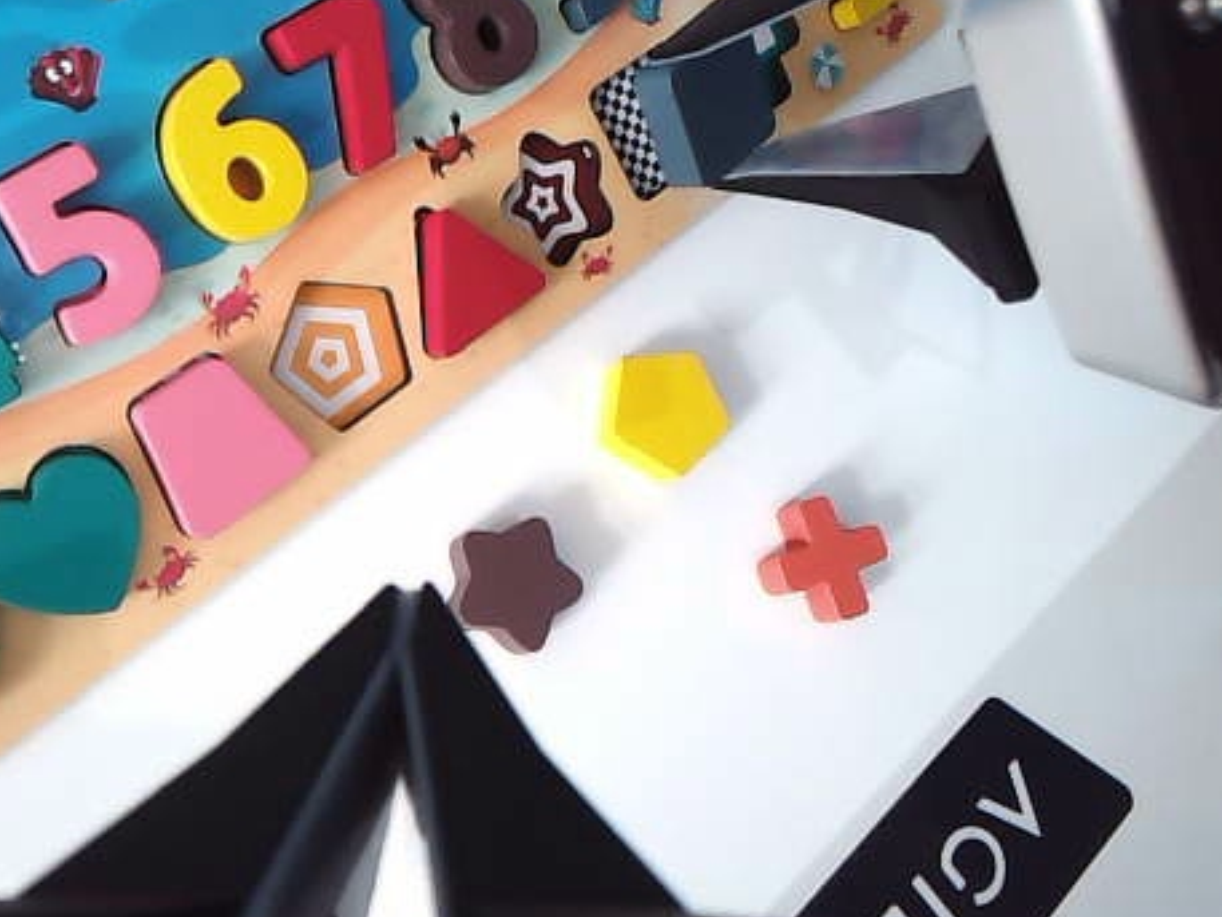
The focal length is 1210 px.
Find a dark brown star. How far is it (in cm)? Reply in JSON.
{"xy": [517, 584], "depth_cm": 25.3}
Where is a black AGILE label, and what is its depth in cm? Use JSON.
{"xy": [1004, 822], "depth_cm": 32.3}
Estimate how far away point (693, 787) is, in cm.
28.1
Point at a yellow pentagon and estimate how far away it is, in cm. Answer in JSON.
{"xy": [667, 415], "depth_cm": 27.1}
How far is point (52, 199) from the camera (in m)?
0.211
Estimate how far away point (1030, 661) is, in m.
0.330
